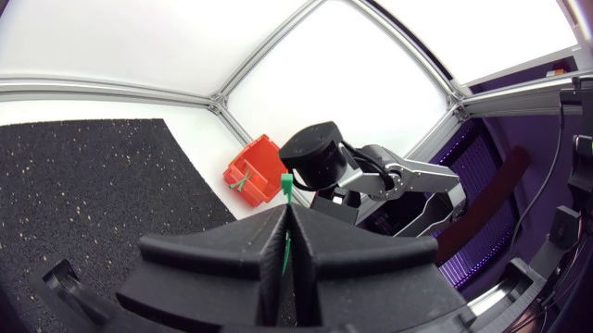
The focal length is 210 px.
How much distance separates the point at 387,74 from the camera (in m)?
0.700

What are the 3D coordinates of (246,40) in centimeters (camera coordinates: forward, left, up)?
(70.2, 15.7, 41.7)

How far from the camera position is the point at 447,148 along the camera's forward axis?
82.62 inches

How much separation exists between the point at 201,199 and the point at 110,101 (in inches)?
13.83

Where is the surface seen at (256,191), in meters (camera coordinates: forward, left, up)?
(0.530, 0.081, -0.103)

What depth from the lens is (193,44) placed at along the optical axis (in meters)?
0.535

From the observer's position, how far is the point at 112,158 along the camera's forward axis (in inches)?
11.47

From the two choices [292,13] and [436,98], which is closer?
[436,98]

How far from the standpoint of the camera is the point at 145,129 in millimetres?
423

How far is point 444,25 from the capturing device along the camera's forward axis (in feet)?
1.375

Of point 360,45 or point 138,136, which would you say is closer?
point 138,136

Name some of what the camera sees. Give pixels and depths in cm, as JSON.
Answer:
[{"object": "red box", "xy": [255, 173], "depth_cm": 73.0}]

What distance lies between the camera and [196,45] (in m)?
0.549

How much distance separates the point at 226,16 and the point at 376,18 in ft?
1.852

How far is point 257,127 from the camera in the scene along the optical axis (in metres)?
0.852

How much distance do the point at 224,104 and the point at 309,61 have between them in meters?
0.393

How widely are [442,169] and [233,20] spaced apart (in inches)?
27.55

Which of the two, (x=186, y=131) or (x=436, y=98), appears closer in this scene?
(x=186, y=131)
